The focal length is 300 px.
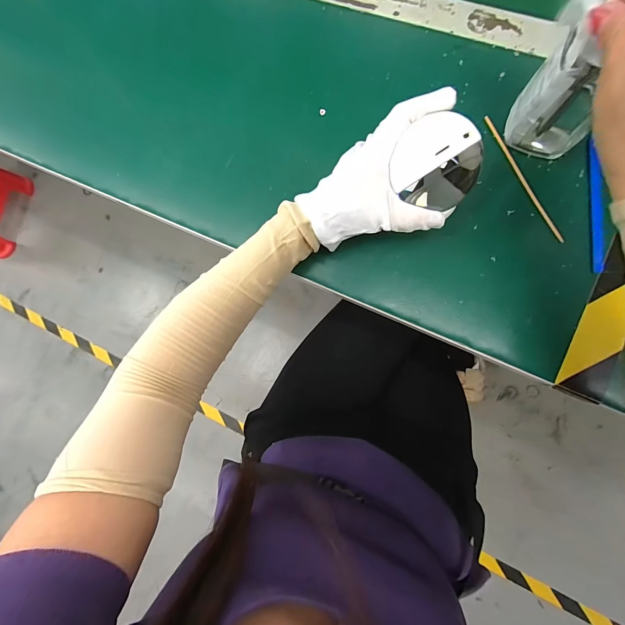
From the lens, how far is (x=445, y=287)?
0.956ft

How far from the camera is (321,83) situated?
1.099ft

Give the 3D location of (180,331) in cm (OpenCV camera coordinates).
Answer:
(-11.1, 1.6, 25.7)

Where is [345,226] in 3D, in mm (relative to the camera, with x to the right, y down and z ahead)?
(29, -75, 266)

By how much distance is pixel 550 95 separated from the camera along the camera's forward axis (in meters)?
0.24

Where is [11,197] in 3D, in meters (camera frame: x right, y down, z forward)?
(-1.290, -0.491, 1.306)

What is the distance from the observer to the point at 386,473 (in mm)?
355

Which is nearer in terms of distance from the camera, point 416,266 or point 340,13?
point 416,266

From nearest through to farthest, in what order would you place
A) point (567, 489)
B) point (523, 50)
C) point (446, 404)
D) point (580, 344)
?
1. point (580, 344)
2. point (523, 50)
3. point (446, 404)
4. point (567, 489)

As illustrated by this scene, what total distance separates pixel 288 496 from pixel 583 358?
301 mm

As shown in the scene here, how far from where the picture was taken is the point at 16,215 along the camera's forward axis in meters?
1.33

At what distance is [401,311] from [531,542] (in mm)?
1162

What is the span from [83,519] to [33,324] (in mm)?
1540

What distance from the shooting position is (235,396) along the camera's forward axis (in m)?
1.10

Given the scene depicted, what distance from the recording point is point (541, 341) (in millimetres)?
278

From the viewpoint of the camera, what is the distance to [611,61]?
17.9cm

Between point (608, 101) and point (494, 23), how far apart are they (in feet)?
0.75

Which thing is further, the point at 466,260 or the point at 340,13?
the point at 340,13

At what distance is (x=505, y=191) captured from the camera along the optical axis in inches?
11.57

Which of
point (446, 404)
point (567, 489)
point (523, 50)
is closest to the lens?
point (523, 50)

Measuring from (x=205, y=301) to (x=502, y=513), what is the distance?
1.25 metres

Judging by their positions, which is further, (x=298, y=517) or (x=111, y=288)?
(x=111, y=288)

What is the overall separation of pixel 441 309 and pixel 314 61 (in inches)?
12.01
